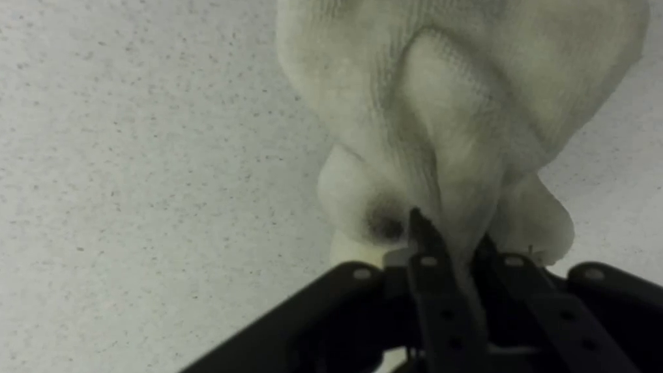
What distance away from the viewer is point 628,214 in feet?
1.039

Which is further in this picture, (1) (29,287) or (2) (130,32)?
(1) (29,287)

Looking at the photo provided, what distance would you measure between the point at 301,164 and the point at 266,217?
3.7cm

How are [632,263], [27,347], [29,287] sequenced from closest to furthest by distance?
[29,287] → [27,347] → [632,263]

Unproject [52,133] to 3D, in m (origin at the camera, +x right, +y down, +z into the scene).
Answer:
(-0.117, -0.022, 0.206)

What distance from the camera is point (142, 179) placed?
0.747 feet

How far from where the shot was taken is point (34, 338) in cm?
27.5

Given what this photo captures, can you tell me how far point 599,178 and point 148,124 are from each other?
259 mm

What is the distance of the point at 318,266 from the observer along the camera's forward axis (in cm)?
28.4

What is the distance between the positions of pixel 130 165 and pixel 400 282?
150 mm

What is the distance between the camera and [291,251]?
0.273 meters

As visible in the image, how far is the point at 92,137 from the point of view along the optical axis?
21.1 centimetres

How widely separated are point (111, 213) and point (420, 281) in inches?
6.88

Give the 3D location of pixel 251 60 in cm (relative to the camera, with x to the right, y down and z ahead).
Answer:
(-3.3, -5.3, 20.3)

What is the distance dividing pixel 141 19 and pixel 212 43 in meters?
0.027

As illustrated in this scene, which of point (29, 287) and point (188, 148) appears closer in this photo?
point (188, 148)

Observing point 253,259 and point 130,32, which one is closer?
point 130,32

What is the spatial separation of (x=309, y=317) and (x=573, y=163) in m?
0.231

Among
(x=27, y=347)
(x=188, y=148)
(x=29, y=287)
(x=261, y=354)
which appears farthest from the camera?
(x=27, y=347)

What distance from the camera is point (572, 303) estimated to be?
100mm

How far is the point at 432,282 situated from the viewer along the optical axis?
0.116 meters

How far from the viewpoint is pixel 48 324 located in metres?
0.271

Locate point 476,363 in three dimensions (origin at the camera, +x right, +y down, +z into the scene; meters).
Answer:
(0.025, 0.031, 0.083)
